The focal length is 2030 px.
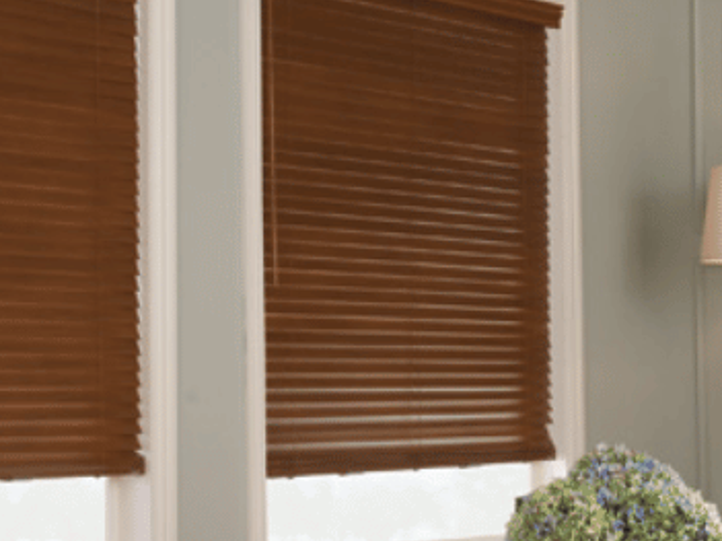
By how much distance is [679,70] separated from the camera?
703 centimetres

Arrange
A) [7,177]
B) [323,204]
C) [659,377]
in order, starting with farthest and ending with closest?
[659,377] > [323,204] > [7,177]

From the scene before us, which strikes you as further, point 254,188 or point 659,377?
point 659,377

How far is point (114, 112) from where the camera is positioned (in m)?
5.25

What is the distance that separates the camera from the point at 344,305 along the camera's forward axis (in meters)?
5.86

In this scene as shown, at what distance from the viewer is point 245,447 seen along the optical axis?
5518 millimetres

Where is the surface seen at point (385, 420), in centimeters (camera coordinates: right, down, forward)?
(7, 44, 595)

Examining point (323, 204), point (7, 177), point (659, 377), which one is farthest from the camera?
point (659, 377)

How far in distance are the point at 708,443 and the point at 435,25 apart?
1777 mm

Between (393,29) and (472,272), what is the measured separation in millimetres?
792

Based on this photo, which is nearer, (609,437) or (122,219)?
(122,219)

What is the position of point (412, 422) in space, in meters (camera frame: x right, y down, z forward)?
(0.15, 0.45, 6.04)

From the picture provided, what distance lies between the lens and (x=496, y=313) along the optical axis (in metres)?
6.40

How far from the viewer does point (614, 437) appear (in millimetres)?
6757

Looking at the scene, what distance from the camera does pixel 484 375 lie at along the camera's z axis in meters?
6.34

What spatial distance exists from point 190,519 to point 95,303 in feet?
2.12

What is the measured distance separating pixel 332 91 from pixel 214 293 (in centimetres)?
77

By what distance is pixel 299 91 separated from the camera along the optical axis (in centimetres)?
577

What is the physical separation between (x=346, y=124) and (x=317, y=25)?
0.96 feet

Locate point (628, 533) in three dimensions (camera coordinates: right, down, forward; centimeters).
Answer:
(47, 46, 354)

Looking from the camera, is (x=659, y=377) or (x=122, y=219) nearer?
(x=122, y=219)

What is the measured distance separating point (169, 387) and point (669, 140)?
96.4 inches

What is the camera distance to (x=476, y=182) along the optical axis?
20.8 feet
